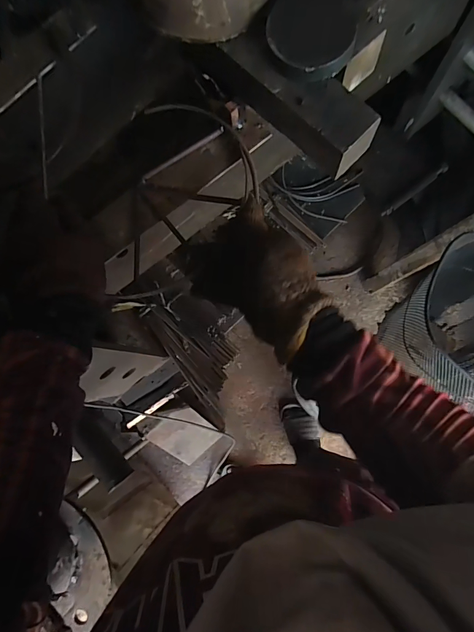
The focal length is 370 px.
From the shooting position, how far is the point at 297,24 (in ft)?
1.123

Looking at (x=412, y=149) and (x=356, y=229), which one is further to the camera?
(x=356, y=229)

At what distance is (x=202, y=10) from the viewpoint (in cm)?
33.9

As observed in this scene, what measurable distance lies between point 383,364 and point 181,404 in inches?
33.48

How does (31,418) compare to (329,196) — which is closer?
(31,418)

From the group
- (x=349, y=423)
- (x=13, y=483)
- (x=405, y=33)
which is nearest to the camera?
(x=13, y=483)

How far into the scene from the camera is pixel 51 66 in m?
0.438

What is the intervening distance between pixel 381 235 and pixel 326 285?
24.3cm

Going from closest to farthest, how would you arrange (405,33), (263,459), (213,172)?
(213,172) → (405,33) → (263,459)

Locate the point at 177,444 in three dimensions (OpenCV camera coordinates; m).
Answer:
(-0.184, 0.402, 1.148)

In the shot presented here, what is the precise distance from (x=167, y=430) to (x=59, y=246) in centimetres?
86.6

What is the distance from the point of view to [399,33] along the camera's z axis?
498 millimetres

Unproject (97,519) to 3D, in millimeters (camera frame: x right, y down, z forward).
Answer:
(-321, 471, 845)

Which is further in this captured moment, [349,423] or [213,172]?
[213,172]

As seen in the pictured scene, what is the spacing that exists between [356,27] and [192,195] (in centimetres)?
20.5

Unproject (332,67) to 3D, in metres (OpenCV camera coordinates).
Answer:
(0.086, -0.222, 0.345)

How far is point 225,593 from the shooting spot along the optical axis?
19.7 centimetres

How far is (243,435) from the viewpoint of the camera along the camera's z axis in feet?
4.214

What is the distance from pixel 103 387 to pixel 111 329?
256mm

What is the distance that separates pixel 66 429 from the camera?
31.3 cm

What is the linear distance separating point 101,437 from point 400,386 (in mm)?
303

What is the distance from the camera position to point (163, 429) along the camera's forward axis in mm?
1092

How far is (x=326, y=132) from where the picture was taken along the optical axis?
0.346 metres
